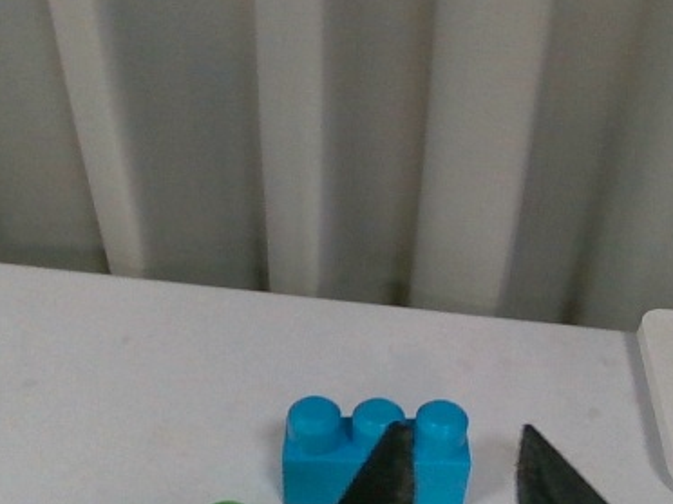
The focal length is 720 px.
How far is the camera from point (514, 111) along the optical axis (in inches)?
19.70

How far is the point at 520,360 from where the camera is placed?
502 mm

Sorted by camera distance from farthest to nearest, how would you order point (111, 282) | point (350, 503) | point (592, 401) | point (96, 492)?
1. point (111, 282)
2. point (592, 401)
3. point (96, 492)
4. point (350, 503)

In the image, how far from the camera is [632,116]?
512 millimetres

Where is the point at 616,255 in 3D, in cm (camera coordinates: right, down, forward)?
(22.2, 0.3, 56.1)

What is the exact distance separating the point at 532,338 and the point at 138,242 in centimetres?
32.1

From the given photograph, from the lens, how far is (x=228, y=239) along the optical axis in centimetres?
63.0

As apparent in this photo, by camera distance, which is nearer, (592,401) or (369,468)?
(369,468)

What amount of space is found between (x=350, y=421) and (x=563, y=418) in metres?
0.16

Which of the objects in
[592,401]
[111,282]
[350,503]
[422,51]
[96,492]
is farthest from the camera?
[111,282]

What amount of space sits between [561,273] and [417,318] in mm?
144

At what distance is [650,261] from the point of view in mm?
544

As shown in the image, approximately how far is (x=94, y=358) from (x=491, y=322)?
0.29m

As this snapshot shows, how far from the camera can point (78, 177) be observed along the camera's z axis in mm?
615

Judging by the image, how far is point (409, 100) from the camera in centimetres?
54.1

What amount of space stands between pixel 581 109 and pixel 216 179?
11.33 inches

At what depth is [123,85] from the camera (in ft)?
1.76

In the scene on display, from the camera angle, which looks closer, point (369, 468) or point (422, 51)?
point (369, 468)

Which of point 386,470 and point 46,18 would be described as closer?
point 386,470

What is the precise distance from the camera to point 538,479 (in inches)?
3.27

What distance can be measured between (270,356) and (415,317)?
11.8 cm

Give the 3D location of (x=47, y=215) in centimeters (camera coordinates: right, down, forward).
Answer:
(-24.7, -3.0, 64.3)

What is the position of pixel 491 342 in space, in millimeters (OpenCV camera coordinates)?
(114, 66, 521)
